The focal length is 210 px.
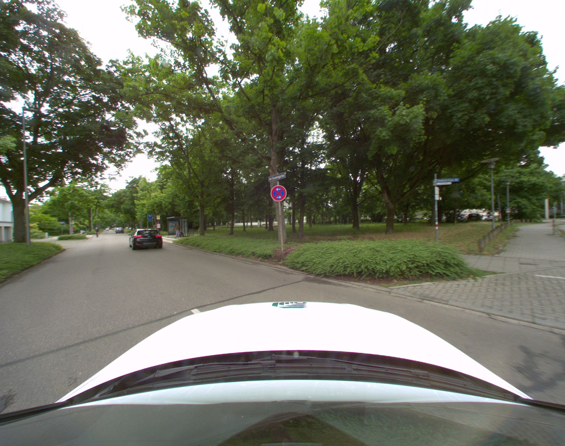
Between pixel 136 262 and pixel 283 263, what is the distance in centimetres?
678

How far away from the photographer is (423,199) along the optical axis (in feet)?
82.9

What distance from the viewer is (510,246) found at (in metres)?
8.95

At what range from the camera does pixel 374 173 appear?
12546 millimetres

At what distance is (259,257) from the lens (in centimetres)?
886

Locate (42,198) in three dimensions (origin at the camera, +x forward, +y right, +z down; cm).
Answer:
(1531, -1766, -165)

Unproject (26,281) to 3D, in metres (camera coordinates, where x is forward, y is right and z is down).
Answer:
(6.79, -8.36, 1.90)

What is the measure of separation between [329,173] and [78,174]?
1833 centimetres

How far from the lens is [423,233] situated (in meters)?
14.2

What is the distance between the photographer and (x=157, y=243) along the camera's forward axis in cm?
1429

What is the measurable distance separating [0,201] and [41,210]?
31.3 ft

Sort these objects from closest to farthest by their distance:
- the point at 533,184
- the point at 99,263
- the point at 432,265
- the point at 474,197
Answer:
the point at 432,265, the point at 99,263, the point at 474,197, the point at 533,184

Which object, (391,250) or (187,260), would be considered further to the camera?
(187,260)

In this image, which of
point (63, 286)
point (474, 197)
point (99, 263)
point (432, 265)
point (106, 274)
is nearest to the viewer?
point (432, 265)

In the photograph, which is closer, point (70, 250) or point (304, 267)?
point (304, 267)

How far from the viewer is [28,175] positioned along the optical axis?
13.7 metres

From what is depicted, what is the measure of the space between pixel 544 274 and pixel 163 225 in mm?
62046

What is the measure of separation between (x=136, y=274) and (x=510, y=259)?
12151 mm

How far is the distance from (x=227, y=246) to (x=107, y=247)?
13.4 meters

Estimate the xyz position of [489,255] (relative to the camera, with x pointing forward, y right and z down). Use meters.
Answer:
(7.42, 7.14, 1.18)

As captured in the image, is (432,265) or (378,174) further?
(378,174)

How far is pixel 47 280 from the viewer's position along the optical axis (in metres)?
6.86

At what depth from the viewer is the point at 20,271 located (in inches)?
308
